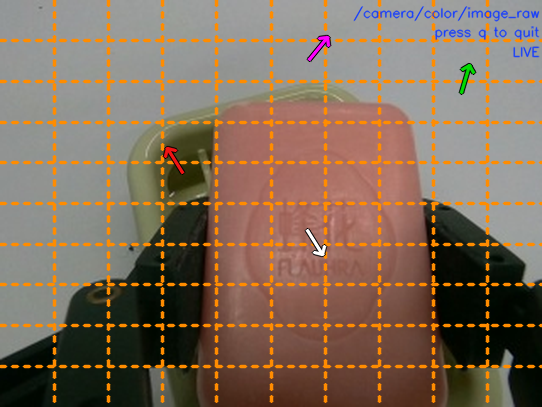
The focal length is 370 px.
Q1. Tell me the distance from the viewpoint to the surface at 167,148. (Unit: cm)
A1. 12.3

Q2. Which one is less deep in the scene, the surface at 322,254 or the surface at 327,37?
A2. surface at 322,254

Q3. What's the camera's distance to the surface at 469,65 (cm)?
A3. 17.9

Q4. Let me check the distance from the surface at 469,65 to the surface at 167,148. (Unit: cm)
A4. 15.2

